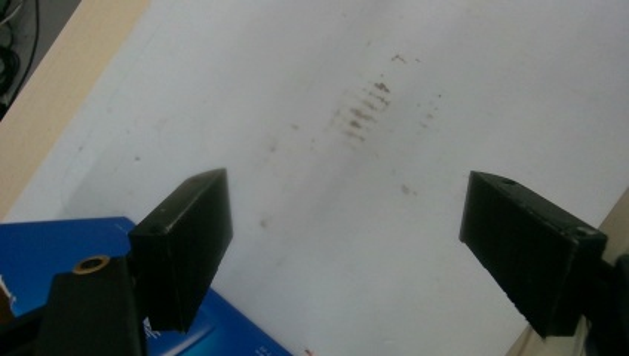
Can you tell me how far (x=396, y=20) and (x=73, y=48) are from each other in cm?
35.8

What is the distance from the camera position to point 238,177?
1.086 feet

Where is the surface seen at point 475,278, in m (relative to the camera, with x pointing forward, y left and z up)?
(0.303, -0.152, -0.094)

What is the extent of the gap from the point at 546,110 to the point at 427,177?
0.13 m

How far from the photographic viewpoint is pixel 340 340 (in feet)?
1.03

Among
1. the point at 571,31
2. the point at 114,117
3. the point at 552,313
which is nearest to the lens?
the point at 552,313

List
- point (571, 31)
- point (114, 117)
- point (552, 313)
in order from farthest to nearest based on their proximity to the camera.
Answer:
point (114, 117) > point (571, 31) > point (552, 313)

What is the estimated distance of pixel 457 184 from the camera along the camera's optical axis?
1.011 feet

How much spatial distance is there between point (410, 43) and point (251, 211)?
23.1 centimetres

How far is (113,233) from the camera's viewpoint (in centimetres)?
29.6

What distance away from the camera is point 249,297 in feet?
1.06

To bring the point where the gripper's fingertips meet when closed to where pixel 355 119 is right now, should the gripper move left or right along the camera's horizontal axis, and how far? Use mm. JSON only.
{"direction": "right", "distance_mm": 31}

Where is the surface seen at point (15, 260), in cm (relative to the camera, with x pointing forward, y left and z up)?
(20.2, 18.9, -5.2)

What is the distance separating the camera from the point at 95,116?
0.35 metres

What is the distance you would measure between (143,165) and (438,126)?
30.7 cm

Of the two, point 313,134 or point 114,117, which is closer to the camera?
point 313,134

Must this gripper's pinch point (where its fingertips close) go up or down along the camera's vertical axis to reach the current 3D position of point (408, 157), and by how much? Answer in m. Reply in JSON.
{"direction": "up", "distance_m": 0.027}

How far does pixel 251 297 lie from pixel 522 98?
1.077ft

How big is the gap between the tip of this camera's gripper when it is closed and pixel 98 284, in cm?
7.4

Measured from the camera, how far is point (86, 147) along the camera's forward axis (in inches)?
13.87

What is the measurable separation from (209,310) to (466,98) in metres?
0.32

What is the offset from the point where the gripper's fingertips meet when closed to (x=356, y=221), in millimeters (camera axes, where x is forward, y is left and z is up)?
(203, -32, -35)

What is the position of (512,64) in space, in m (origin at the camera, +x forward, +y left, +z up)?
(0.307, -0.190, 0.110)

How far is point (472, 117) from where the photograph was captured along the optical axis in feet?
1.01

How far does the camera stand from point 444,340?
30.3cm

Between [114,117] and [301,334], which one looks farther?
[114,117]
